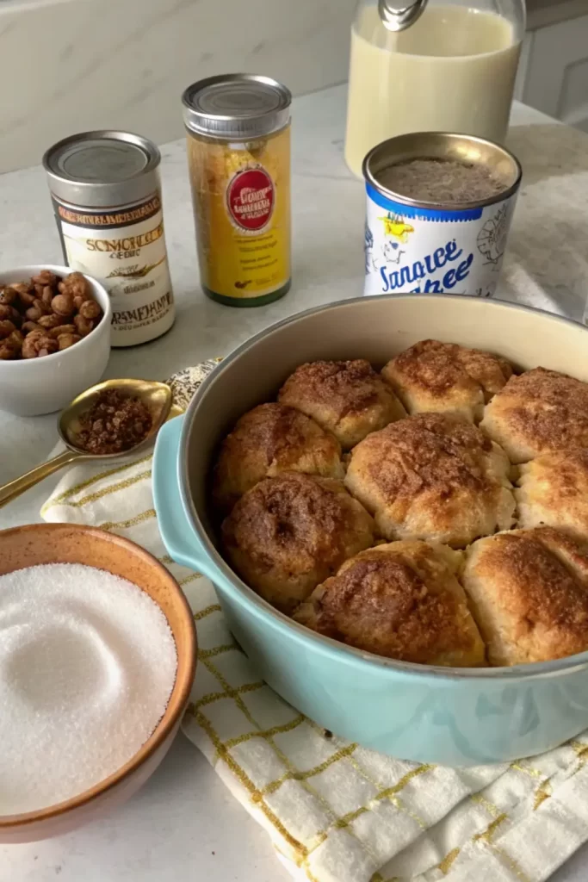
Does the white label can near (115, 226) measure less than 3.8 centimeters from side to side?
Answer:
No
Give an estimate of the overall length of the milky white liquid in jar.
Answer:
13.1 centimeters
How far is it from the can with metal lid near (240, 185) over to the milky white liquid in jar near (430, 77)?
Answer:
19.4 centimeters
